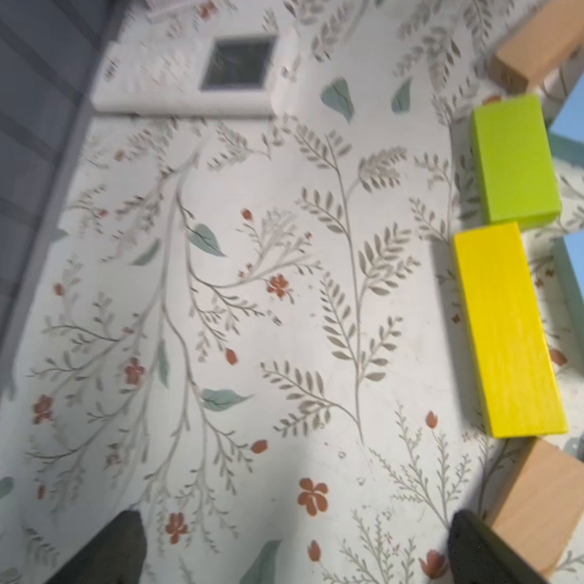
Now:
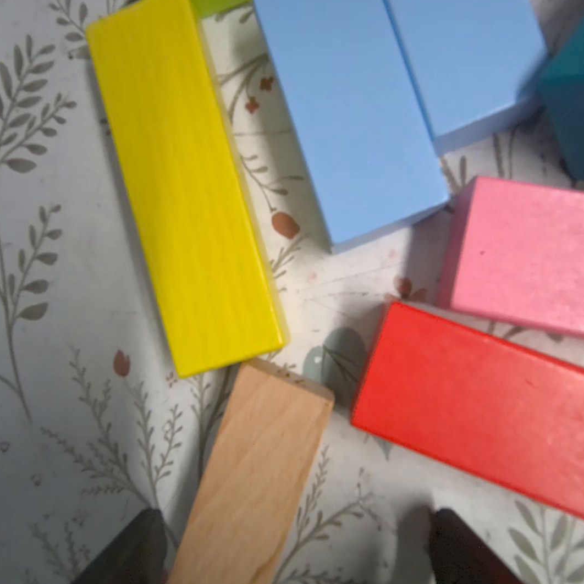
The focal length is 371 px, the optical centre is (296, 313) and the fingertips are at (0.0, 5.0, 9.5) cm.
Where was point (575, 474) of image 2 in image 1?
out of view
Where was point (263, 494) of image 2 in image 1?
[547, 522]
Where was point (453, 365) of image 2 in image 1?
out of view
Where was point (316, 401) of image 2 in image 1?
out of view
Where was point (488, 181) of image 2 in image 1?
out of view
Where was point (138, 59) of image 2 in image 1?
[485, 255]
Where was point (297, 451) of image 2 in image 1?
[574, 500]
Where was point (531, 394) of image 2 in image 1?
out of view
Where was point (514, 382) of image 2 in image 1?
out of view
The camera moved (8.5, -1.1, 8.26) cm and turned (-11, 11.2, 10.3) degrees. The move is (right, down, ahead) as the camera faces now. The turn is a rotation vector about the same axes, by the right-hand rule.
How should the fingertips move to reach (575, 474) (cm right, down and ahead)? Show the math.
Same point in image 1: out of view, so can't triangulate
Depth by eye ≈ 8.0 cm
Right of the camera ≈ 6.1 cm
Down from the camera ≈ 3.3 cm
Offset = (right, down, depth) - fingertips = (6.1, 3.3, 8.0) - (0.0, 5.0, 9.5) = (6.1, -1.7, -1.5) cm
Would closing now pinch that exact spot? no
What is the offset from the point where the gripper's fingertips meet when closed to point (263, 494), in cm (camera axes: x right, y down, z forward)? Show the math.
Same point in image 1: (547, 522)
Lens distortion: small
Without the rotation = (547, 522) rotated by (11, -11.2, -10.3) degrees = (461, 388)
Shift in x = 461 - 263 = 198 px
Pixels from centre = 461 - 296 = 165 px
Depth = (focal length · move right - pixels from centre · move ahead) / shift = (371 · 8.5 - 165 · 8.26) / 198 = (3153.5 - 1362.9) / 198 = 1790.6 / 198 = 9.0 cm
Right of the camera ≈ -0.8 cm
Down from the camera ≈ 4.1 cm
Offset = (right, down, depth) - fingertips = (-0.8, 4.1, 9.0) - (0.0, 5.0, 9.5) = (-0.8, -0.9, -0.5) cm
Would closing now pinch that exact spot? maybe
